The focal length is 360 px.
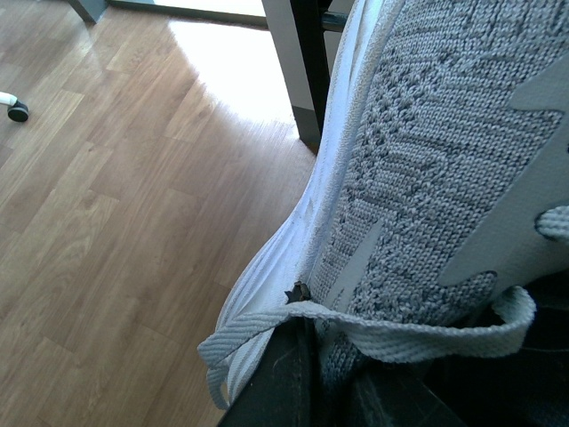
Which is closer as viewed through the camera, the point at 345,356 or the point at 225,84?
the point at 345,356

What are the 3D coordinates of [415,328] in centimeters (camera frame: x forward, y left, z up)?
(6.1, -2.3, -1.9)

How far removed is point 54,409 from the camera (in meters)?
0.69

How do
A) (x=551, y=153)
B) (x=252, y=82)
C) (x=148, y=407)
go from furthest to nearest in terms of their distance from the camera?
(x=252, y=82) → (x=148, y=407) → (x=551, y=153)

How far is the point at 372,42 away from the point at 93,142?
3.309ft

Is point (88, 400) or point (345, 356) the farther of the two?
point (88, 400)

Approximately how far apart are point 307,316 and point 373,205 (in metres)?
0.03

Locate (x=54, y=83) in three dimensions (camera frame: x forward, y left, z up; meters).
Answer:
(1.059, 0.691, 0.409)

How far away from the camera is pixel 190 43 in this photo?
1009 millimetres

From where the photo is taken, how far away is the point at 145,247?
78.9 cm

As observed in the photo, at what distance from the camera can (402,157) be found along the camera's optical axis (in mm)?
74

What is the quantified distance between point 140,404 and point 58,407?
0.17 meters

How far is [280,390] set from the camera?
0.203ft

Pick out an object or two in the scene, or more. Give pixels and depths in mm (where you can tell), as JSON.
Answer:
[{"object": "loose lace", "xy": [373, 333]}, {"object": "small caster wheel", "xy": [14, 108], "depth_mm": 989}]

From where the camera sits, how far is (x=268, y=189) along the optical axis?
786 mm

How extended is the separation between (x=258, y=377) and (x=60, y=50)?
137.9 cm

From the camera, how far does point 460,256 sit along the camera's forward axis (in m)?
0.07

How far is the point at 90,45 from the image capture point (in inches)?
43.06
